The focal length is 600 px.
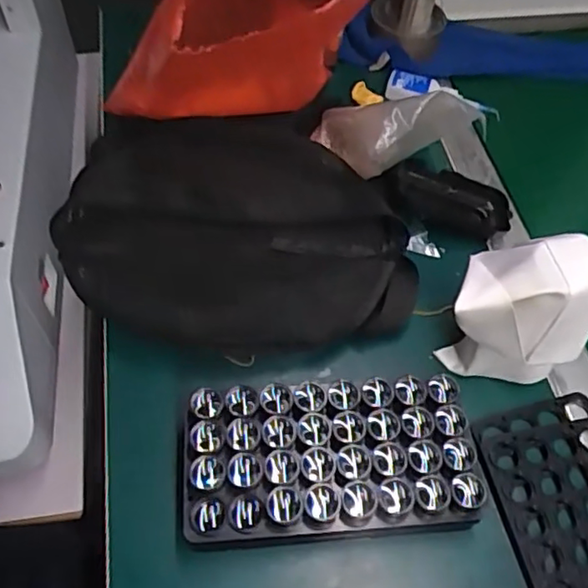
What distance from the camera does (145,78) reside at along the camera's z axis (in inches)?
20.36

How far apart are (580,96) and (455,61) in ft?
0.565

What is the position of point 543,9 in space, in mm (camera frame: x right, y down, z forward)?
(324, -370, 781)

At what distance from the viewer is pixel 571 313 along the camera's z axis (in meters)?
0.409

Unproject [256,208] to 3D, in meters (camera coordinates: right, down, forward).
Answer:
(-0.032, -0.074, 0.517)

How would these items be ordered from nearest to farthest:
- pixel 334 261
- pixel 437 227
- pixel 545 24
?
1. pixel 334 261
2. pixel 437 227
3. pixel 545 24

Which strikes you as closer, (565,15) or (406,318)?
(406,318)

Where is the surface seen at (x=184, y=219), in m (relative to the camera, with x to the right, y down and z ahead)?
(-0.096, -0.065, 0.526)

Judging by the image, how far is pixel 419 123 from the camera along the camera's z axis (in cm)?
50.5

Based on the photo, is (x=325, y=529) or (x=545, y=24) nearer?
(x=325, y=529)

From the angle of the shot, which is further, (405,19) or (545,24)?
(545,24)

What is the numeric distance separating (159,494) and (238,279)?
0.174 metres

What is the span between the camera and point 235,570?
1.315 ft

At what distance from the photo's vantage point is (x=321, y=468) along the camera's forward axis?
38.7 cm

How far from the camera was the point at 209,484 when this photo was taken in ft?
1.245

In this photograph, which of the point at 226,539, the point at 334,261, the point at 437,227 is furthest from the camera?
the point at 437,227

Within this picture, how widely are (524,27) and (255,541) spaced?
2.342 ft

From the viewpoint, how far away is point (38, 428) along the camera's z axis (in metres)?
0.597

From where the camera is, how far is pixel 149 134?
22.27 inches

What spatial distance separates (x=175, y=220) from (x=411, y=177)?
0.718 ft

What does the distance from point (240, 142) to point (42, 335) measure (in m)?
0.290

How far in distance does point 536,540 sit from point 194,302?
0.303 meters

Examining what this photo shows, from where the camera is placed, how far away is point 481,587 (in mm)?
395
